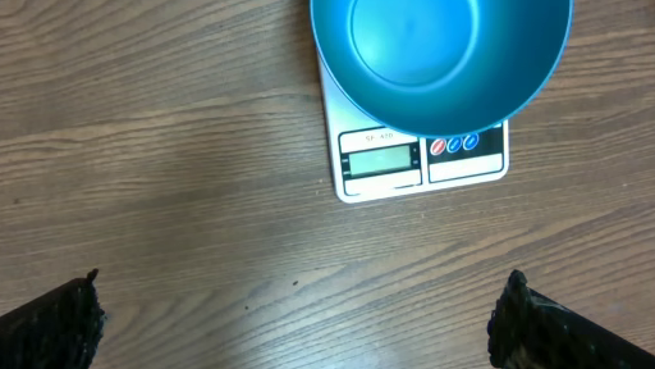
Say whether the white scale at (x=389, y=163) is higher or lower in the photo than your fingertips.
higher
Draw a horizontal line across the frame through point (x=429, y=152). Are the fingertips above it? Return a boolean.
false
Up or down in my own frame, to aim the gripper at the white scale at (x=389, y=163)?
down
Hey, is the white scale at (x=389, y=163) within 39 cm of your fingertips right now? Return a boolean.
true
